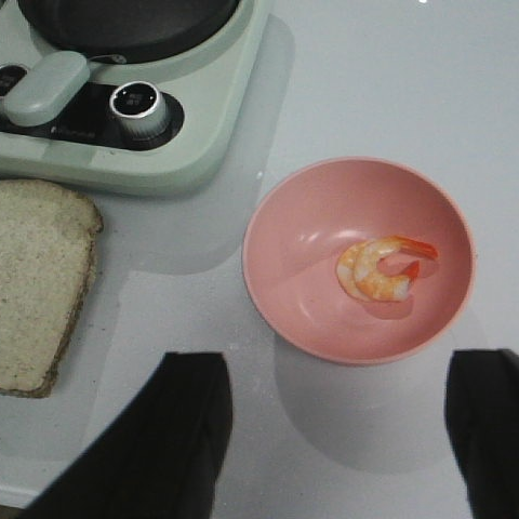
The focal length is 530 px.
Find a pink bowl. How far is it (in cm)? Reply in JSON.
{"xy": [341, 202], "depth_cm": 35.3}
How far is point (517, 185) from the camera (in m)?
0.40
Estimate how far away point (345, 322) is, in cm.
33.9
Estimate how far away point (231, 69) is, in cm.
37.5
